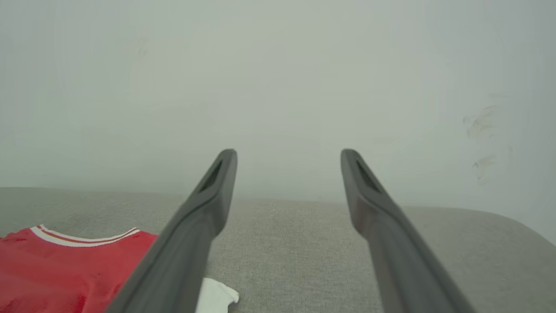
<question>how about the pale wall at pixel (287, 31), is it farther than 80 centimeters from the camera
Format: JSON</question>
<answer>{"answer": false}</answer>
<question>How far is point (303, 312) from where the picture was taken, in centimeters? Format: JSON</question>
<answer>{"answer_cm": 25.6}</answer>
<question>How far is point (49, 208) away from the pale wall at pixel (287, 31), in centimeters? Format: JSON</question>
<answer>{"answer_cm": 54.1}</answer>
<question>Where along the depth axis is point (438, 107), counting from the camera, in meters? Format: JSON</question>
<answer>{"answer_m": 0.531}</answer>
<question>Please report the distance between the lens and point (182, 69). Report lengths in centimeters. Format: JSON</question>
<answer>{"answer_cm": 57.4}</answer>
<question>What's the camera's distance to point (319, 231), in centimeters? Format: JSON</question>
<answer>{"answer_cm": 37.5}</answer>
